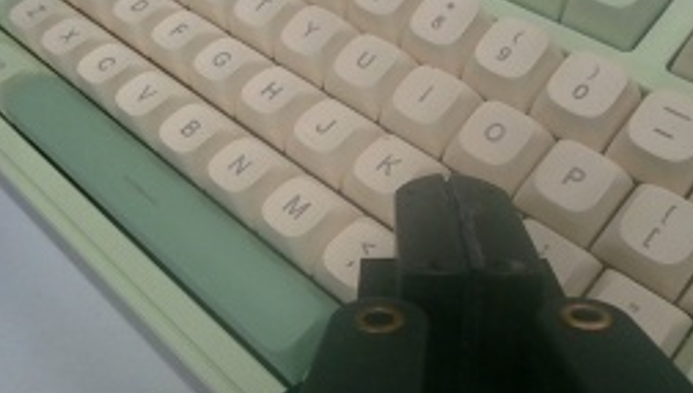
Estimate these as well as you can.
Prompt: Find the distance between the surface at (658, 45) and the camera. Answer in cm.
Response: Roughly 12.9 centimeters.

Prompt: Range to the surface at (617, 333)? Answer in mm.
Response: Roughly 66 millimeters.

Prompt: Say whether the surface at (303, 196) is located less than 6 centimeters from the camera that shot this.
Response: No.

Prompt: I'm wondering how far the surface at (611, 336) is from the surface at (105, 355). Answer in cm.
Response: Roughly 12.9 centimeters.

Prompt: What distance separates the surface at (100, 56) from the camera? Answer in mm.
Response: Roughly 168 millimeters.

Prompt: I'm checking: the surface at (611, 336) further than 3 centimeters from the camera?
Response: Yes.

